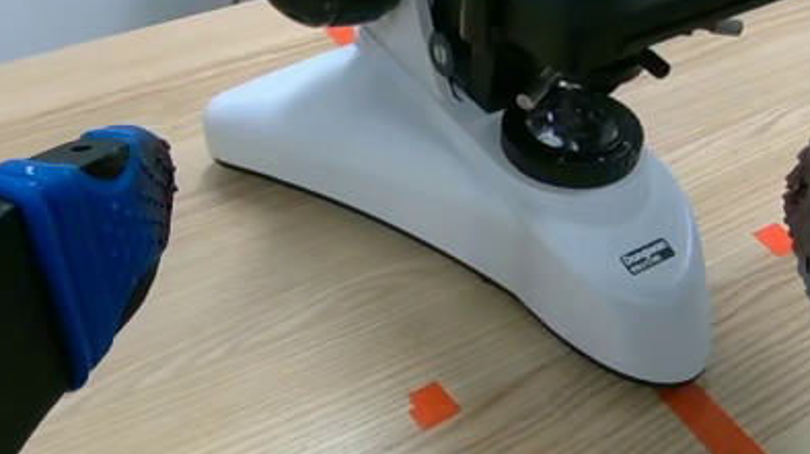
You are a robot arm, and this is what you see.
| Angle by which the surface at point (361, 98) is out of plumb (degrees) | 73° |
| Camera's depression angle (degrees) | 44° |
